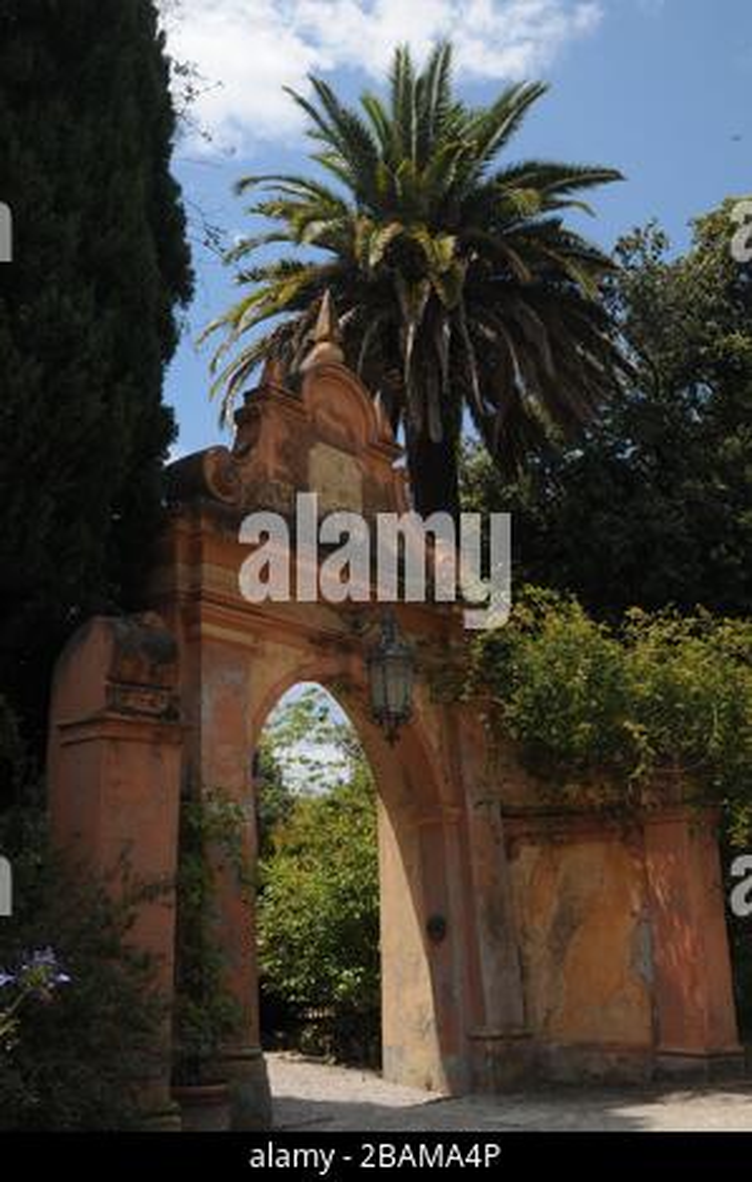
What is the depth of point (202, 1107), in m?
7.734
